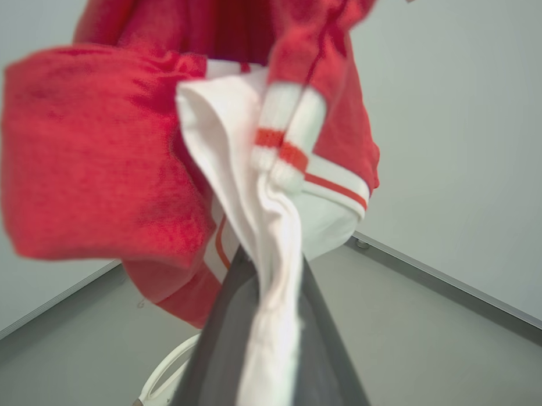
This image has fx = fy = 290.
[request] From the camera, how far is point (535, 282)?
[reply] 0.496 meters.
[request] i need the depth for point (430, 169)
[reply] 0.517 meters.
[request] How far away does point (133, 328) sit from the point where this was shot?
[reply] 0.557 meters.
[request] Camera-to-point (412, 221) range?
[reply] 0.585 meters.
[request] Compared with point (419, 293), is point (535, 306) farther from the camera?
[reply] No.
